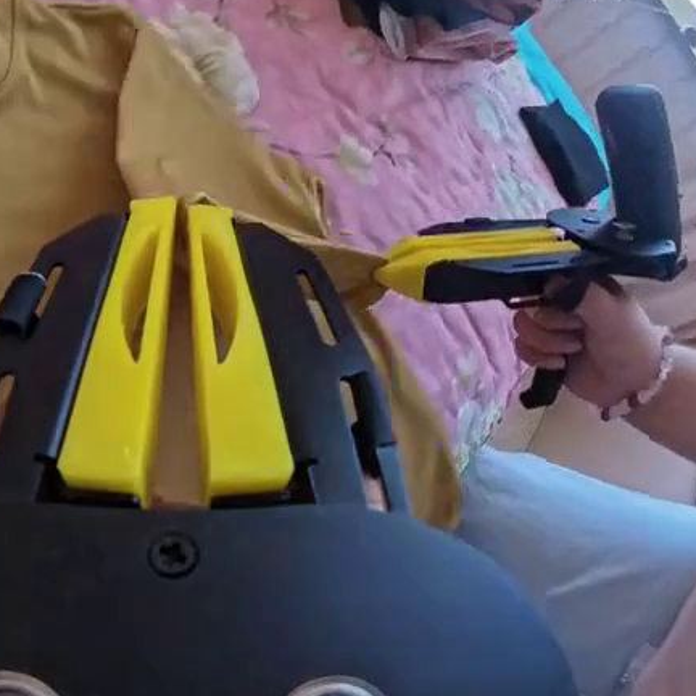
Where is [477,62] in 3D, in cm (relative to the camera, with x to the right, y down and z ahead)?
(23.4, -41.7, 62.1)

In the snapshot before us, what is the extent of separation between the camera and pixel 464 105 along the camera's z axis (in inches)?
21.42

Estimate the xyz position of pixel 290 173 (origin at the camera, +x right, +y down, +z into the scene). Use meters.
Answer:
(-0.041, -0.135, 0.335)

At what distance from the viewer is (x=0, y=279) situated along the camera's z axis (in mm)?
195

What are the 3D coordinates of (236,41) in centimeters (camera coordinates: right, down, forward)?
(-8.5, -26.3, 32.2)

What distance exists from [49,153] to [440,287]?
24.5cm

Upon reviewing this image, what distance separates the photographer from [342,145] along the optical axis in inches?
14.96

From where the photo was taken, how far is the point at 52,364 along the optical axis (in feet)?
0.22

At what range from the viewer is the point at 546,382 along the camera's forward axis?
1.072 ft

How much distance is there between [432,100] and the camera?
49.6 cm

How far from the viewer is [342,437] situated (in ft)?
0.25

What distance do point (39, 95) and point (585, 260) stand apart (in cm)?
35.3

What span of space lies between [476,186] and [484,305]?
14.8 cm

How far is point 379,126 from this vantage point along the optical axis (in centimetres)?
42.1

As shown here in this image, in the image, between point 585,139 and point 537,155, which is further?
point 585,139

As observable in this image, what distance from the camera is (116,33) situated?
24.5cm

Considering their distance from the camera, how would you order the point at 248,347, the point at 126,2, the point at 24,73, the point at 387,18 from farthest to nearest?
the point at 387,18
the point at 126,2
the point at 24,73
the point at 248,347

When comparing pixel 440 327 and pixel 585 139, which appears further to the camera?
pixel 585 139

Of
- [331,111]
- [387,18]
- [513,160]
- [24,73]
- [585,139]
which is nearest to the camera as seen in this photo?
[24,73]

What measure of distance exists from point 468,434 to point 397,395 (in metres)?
0.12

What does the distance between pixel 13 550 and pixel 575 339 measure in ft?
1.02

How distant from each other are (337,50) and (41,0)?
0.31m

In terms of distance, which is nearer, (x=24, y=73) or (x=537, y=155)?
(x=24, y=73)
